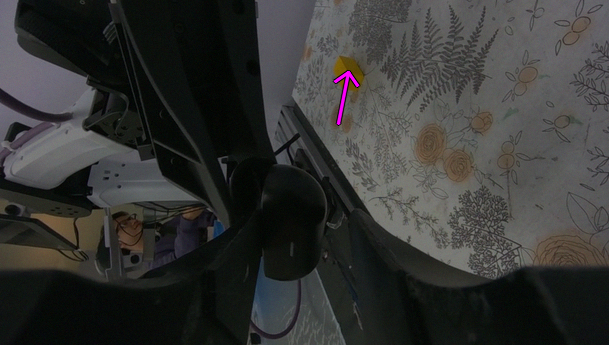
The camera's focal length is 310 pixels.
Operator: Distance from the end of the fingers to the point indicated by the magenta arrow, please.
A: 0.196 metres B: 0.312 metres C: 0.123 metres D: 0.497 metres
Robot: B
